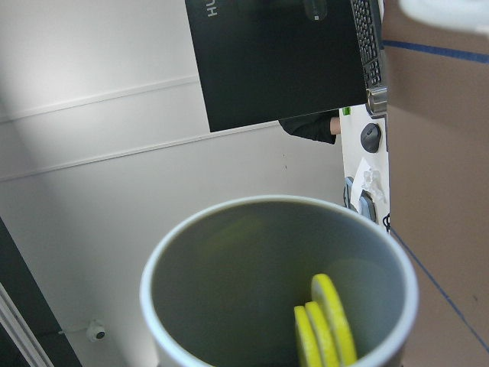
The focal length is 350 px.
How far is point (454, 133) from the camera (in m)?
0.485
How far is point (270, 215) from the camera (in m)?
0.141
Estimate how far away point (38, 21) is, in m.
2.327
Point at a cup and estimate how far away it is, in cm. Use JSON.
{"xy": [226, 277], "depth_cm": 14.1}
